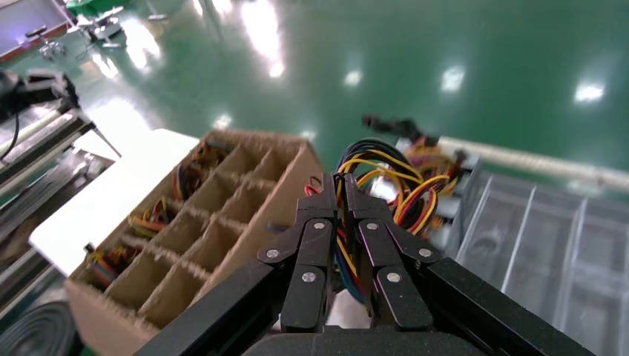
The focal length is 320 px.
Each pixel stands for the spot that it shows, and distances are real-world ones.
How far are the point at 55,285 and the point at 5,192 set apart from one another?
483 millimetres

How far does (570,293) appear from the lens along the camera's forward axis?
0.493m

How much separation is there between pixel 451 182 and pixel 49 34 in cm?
712.9

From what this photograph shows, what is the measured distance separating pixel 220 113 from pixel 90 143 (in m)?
0.969

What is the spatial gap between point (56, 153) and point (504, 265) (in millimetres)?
1683

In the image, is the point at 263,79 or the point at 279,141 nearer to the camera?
the point at 279,141

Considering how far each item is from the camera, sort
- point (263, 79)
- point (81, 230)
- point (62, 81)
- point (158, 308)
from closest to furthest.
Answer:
point (62, 81) < point (158, 308) < point (81, 230) < point (263, 79)

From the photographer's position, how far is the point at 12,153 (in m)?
1.297

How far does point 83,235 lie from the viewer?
104.7cm

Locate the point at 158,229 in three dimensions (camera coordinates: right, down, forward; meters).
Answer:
(-0.290, 0.088, 0.588)

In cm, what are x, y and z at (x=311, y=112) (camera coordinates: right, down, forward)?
(-4.2, -50.9, 238.3)

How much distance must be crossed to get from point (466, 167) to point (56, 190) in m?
2.142

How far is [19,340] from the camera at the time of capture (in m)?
1.042

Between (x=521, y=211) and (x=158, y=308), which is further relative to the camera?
(x=521, y=211)

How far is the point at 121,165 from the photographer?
1.262m

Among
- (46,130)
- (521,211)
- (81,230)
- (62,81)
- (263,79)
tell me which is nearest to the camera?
(62,81)

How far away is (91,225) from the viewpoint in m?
1.071

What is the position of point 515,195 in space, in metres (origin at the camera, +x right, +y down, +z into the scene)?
(0.390, 0.027, 0.630)

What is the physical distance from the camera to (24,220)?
1.682 metres

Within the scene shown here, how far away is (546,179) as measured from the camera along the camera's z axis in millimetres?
652

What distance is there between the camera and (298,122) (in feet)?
7.691

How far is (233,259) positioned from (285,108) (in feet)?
6.975

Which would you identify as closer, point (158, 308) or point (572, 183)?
point (158, 308)
